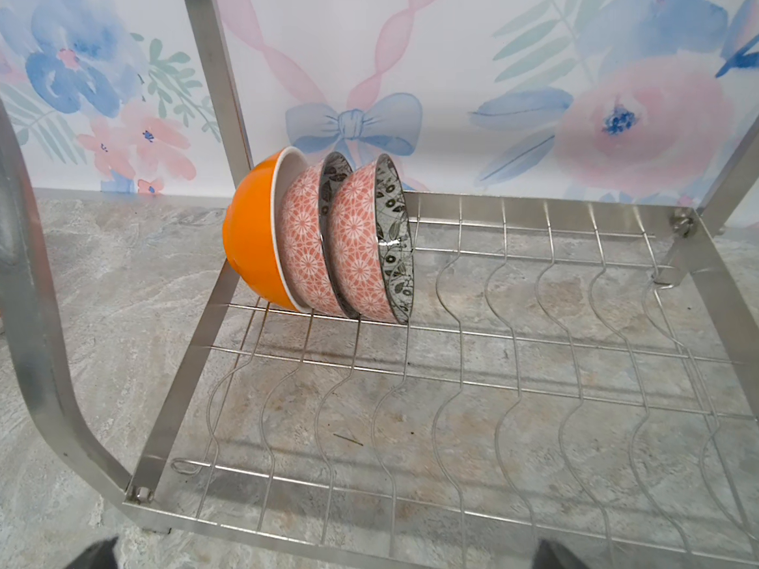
- Cutting the print down the middle and keeping only the left piece, would you still have most of the rack near 575,404?
- No
- Taking x to grow rightward, would the offset dx = x_centre - x_object for the rack near 575,404 be negative or positive?
- Negative
